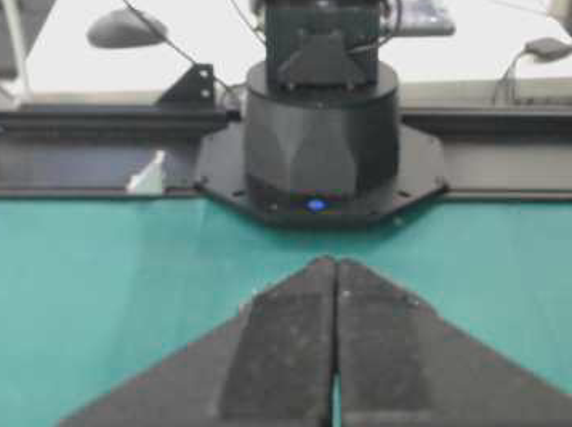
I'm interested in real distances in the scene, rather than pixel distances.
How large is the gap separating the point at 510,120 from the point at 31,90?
1.567ft

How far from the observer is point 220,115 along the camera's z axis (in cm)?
95.2

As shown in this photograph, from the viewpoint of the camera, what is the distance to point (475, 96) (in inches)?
43.63

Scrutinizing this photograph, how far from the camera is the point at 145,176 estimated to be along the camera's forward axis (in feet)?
2.780

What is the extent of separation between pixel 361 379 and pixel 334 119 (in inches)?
26.03

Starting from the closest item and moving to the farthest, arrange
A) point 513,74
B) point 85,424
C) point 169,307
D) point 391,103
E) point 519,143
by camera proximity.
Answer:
point 85,424
point 169,307
point 391,103
point 519,143
point 513,74

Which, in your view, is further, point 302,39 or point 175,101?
point 175,101

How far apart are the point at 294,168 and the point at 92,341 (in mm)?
214

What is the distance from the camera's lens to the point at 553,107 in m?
0.962

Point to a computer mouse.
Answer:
(125, 24)

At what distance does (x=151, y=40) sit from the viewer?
1.193m

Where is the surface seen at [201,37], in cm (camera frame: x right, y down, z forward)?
(-9.6, -20.0, 120.0)

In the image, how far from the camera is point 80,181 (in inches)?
34.11

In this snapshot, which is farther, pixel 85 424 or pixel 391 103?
pixel 391 103

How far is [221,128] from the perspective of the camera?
3.112 feet

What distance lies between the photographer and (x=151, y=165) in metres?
0.857

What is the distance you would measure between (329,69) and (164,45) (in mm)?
465

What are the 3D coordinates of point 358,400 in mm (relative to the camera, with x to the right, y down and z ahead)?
(7, 19, 105)
